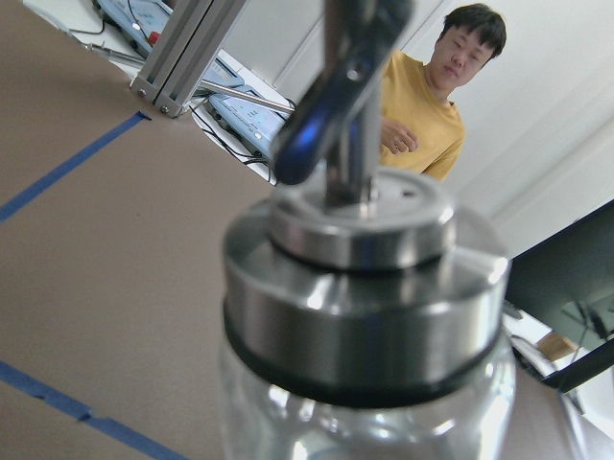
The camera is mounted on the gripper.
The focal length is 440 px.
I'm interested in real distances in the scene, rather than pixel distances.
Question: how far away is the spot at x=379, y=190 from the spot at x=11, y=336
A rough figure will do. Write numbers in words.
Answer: two hundred forty-three millimetres

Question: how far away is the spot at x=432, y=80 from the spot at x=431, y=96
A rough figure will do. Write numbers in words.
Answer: fifty-one millimetres

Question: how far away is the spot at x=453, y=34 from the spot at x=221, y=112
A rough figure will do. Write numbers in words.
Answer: nine hundred thirteen millimetres

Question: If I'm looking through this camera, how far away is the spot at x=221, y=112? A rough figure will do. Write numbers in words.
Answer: eight hundred sixty-one millimetres

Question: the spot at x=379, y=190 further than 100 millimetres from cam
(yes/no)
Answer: yes

